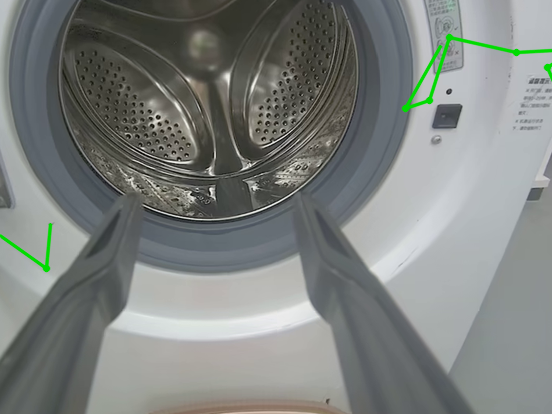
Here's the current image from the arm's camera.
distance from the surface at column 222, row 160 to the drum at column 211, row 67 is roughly 18.1cm
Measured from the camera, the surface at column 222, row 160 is 75.9cm away.
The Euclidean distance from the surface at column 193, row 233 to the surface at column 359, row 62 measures 25.1cm.
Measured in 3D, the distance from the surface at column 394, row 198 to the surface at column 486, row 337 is 52.3cm.
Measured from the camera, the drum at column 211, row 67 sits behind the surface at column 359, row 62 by 31.3cm.
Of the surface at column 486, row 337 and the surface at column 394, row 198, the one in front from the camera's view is the surface at column 394, row 198.
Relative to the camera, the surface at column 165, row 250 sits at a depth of 39.5cm.
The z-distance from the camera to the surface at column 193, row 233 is 43.7cm.
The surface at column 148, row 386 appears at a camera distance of 47.2cm.
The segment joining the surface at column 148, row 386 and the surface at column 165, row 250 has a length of 19.8cm.
